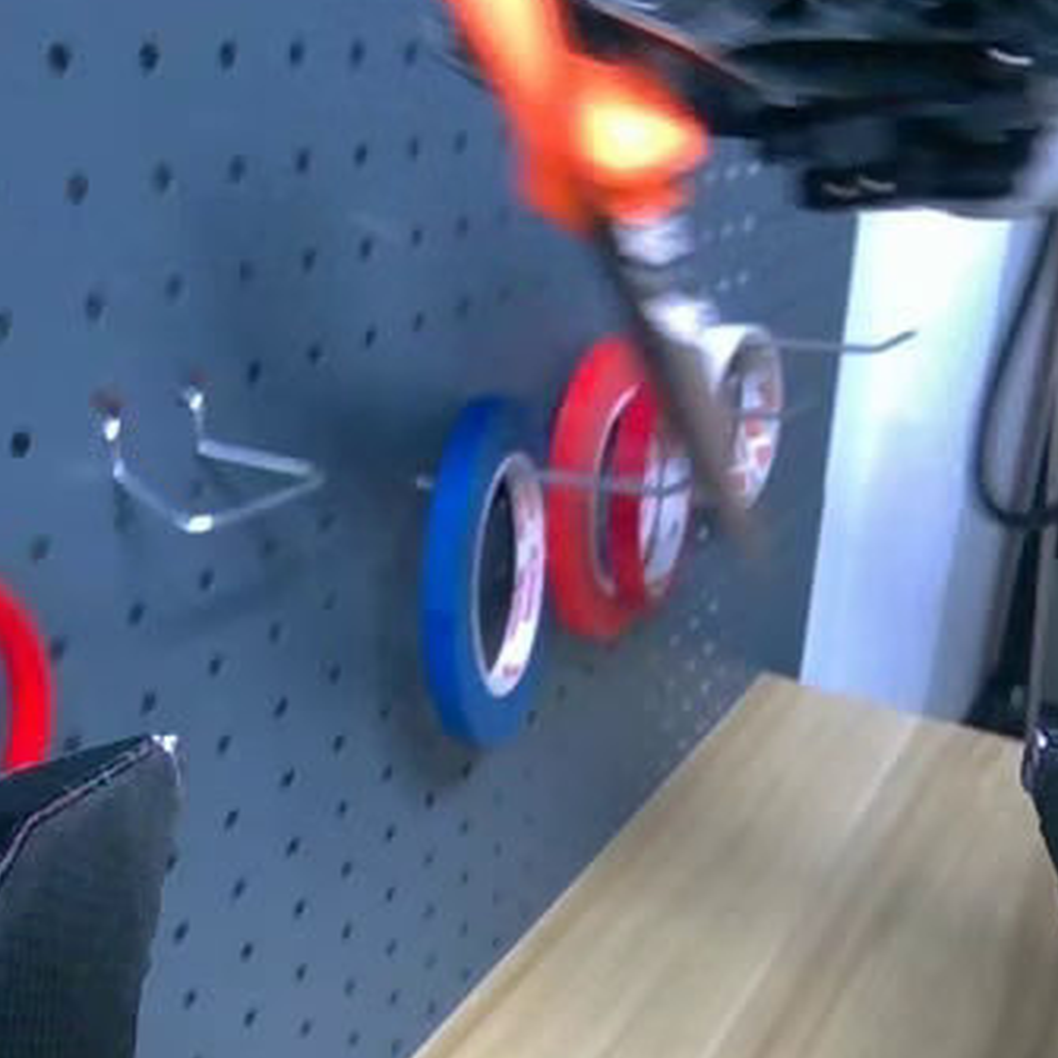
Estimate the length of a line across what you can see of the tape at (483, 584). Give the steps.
Actual span ≈ 11.6 cm
Opposite edges: (483, 399), (483, 743)
Span in the image = 743 - 399 = 344 px
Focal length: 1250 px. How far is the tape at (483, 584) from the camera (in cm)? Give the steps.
Distance from the camera = focal length * actual span / span in the image = 1250 * 11.6 / 344 = 42.2 cm
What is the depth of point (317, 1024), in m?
0.41
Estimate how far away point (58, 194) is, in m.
0.25
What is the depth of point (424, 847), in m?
0.45
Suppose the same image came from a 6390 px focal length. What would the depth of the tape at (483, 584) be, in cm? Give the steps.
Distance from the camera = focal length * actual span / span in the image = 6390 * 11.6 / 344 = 215.5 cm
